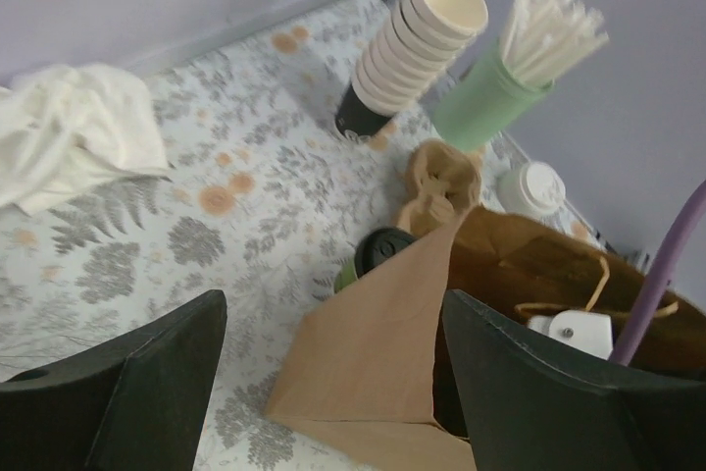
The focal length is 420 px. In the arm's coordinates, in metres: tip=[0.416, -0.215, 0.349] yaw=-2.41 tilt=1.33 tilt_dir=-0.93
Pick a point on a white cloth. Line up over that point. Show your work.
White cloth: pixel (35, 141)
Where the gripper would land: (216, 387)
Error right in the picture ≈ -0.202 m
Error up in the picture ≈ 0.204 m
Picture right, in the arm's axes = (cos(yaw), sin(yaw)) = (cos(-2.41), sin(-2.41)) = (-0.744, -0.668)
Picture up, in the arm's axes = (-sin(yaw), cos(yaw)) = (0.668, -0.744)
Move = error right · picture right + error up · picture up = -0.202 · (-0.744, -0.668) + 0.204 · (0.668, -0.744) = (0.287, -0.017) m
Target = tip + move = (0.416, -0.215) + (0.287, -0.017) = (0.703, -0.232) m
Distance to move = √(0.287² + (-0.017)²) = 0.288 m
Lined up before moving (within 0.02 m)? 0.288 ≥ 0.02, so no
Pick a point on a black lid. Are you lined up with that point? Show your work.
Black lid: pixel (387, 240)
Where the gripper would land: (216, 387)
Error right in the picture ≈ 0.137 m
Error up in the picture ≈ 0.136 m
Picture right, in the arm's axes = (cos(yaw), sin(yaw)) = (cos(-2.41), sin(-2.41)) = (-0.744, -0.668)
Picture up, in the arm's axes = (-sin(yaw), cos(yaw)) = (0.668, -0.744)
Move = error right · picture right + error up · picture up = 0.137 · (-0.744, -0.668) + 0.136 · (0.668, -0.744) = (-0.011, -0.193) m
Target = tip + move = (0.416, -0.215) + (-0.011, -0.193) = (0.405, -0.408) m
Distance to move = √((-0.011)² + (-0.193)²) = 0.193 m
Lined up (within 0.02 m)? 0.193 ≥ 0.02, so no
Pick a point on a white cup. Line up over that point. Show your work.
White cup: pixel (448, 22)
Where the gripper would land: (216, 387)
Error right in the picture ≈ 0.147 m
Error up in the picture ≈ 0.321 m
Picture right, in the arm's axes = (cos(yaw), sin(yaw)) = (cos(-2.41), sin(-2.41)) = (-0.744, -0.668)
Picture up, in the arm's axes = (-sin(yaw), cos(yaw)) = (0.668, -0.744)
Move = error right · picture right + error up · picture up = 0.147 · (-0.744, -0.668) + 0.321 · (0.668, -0.744) = (0.105, -0.337) m
Target = tip + move = (0.416, -0.215) + (0.105, -0.337) = (0.521, -0.552) m
Distance to move = √(0.105² + (-0.337)²) = 0.353 m
Lined up before moving (within 0.02 m)? 0.353 ≥ 0.02, so no
